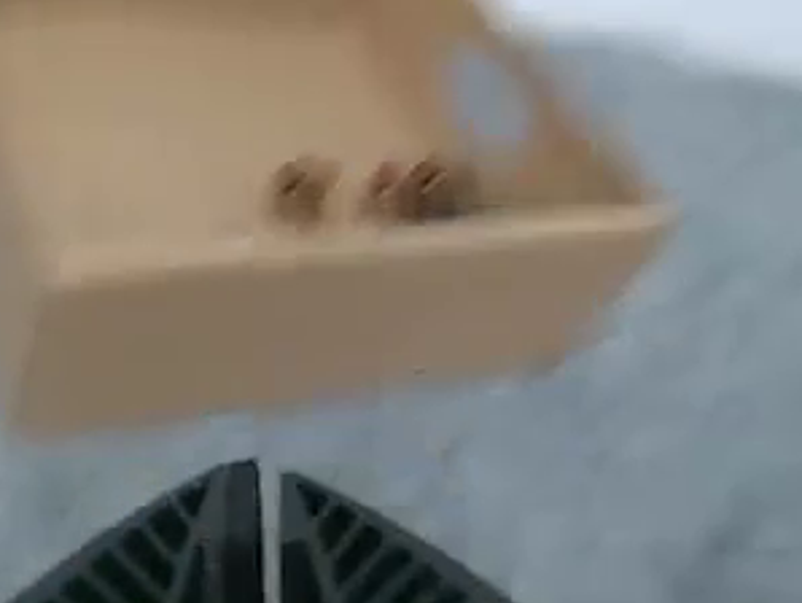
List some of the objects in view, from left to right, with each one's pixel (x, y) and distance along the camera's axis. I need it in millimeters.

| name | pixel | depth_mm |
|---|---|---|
| small brown object | [300, 189] | 396 |
| small brown object | [386, 192] | 411 |
| small brown object | [440, 189] | 413 |

